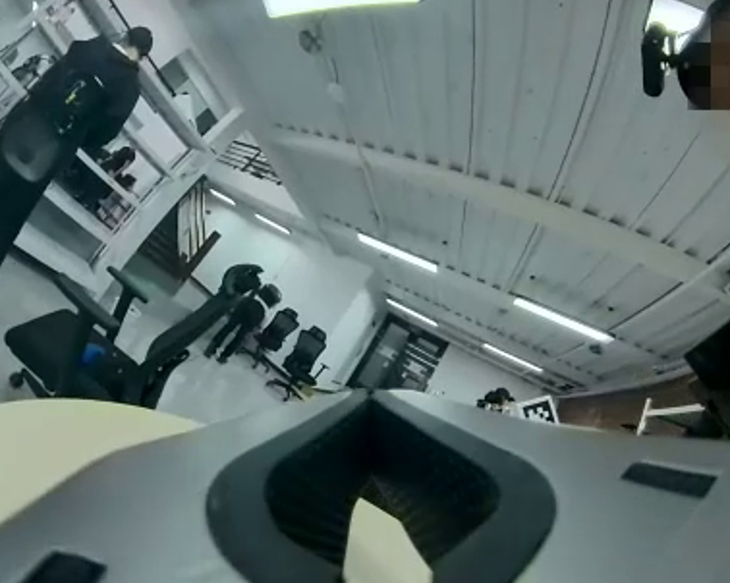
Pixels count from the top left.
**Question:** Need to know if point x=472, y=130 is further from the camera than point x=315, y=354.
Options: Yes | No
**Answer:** No

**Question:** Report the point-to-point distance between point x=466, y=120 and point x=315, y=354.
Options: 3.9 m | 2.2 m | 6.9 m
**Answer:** 3.9 m

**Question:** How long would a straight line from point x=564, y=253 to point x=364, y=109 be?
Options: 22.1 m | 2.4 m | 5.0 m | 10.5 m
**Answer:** 2.4 m

